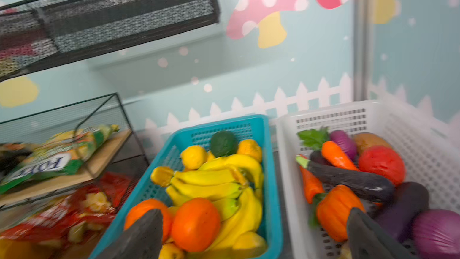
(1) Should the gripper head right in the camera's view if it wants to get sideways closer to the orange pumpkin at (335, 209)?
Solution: yes
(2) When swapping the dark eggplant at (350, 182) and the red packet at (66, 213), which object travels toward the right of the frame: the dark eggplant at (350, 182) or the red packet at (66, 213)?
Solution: the red packet
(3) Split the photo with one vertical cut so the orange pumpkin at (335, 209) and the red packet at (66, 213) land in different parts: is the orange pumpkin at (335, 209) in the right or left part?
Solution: right
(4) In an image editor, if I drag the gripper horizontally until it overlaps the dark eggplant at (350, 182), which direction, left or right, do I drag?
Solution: right
